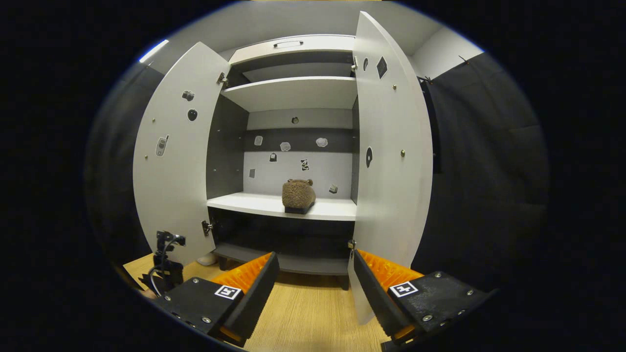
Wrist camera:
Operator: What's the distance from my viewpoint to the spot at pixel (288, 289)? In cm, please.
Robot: The camera is 39.0 cm from the spot at pixel (288, 289).
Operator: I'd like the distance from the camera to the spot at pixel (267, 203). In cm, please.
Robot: Estimated at 49.0 cm.
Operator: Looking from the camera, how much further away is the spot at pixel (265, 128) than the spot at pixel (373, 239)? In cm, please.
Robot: The spot at pixel (265, 128) sits 43.8 cm further back.
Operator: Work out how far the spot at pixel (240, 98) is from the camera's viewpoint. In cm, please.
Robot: Approximately 46.7 cm.
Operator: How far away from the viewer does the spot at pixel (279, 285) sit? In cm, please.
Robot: 40.6 cm from the camera.
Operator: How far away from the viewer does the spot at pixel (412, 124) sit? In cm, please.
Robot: Maybe 11.8 cm.
